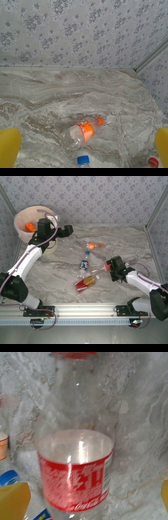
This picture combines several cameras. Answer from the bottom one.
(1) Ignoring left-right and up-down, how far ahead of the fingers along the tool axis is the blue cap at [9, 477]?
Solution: 0.114 m
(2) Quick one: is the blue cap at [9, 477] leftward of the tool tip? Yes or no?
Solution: yes
